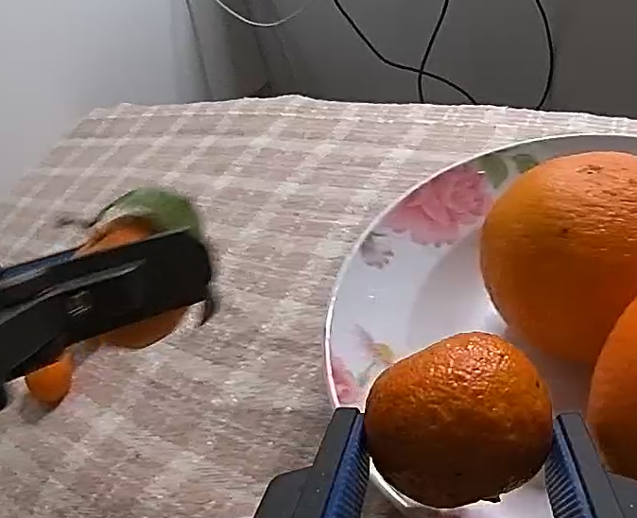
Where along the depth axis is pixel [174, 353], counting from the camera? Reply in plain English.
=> As far as I can tell, pixel [174, 353] is 249mm from the camera.
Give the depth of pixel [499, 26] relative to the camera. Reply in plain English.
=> Looking through the camera, pixel [499, 26] is about 551mm away.
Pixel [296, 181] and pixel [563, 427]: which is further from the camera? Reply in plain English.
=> In this photo, of pixel [296, 181] and pixel [563, 427], the more distant one is pixel [296, 181].
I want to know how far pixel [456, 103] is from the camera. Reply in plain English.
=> Looking through the camera, pixel [456, 103] is about 628mm away.
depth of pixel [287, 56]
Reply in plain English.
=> Pixel [287, 56] is at a depth of 727mm.
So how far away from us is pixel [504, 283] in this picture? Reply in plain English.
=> Pixel [504, 283] sits 164mm from the camera.
